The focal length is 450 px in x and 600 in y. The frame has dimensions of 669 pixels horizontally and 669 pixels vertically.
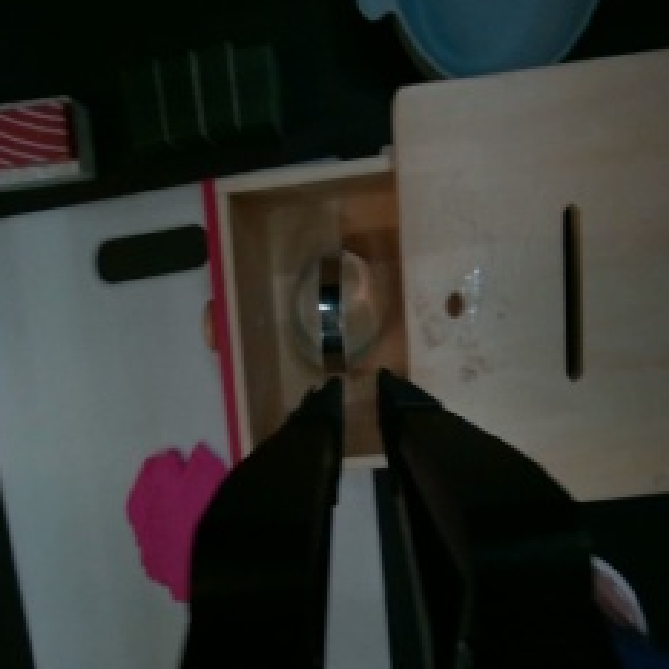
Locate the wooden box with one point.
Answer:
(529, 271)

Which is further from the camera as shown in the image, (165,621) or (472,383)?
(165,621)

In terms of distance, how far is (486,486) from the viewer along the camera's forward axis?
79mm

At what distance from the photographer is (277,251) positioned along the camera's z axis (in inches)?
12.18

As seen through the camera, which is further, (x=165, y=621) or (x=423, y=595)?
(x=165, y=621)

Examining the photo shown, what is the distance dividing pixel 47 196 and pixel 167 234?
0.291ft

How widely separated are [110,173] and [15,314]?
10.7 cm

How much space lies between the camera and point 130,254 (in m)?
0.322

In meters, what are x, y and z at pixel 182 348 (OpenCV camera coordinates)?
(-0.111, 0.008, 0.327)

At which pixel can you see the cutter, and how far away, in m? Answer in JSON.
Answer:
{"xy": [328, 300], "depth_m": 0.245}

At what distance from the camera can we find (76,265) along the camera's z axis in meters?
0.323

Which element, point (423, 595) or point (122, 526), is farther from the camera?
point (122, 526)

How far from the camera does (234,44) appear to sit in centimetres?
30.8

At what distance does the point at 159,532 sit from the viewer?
0.340 m

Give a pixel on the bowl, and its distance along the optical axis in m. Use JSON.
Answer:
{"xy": [498, 18], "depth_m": 0.297}

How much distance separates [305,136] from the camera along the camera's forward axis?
1.020 feet

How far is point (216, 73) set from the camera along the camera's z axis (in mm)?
277

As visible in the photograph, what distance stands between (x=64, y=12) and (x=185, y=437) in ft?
0.773

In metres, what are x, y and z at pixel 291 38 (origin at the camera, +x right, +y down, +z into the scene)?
(-0.029, -0.150, 0.307)

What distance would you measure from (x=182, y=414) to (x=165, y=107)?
159mm
